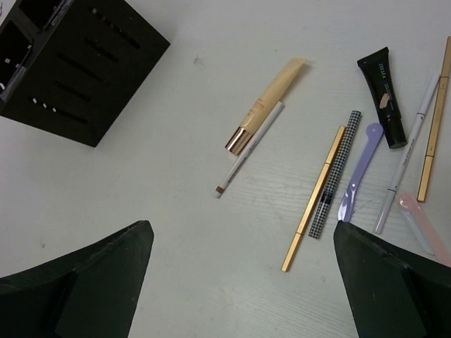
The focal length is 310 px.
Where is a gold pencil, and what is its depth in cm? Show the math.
Location: (303, 225)
Edges: (284, 271), (343, 127)
Size in the image = √((343 - 284)² + (271 - 127)²) = 156 px
Actual size ≈ 15.1 cm
Depth = focal length × actual size / size in the image = 310 × 15.1 / 156 = 30.0 cm
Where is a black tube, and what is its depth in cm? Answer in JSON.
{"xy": [376, 67], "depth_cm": 28.4}
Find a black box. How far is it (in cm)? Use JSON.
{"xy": [74, 58], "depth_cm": 34.9}
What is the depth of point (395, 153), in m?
0.275
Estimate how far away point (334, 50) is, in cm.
31.9
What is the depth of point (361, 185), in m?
0.282
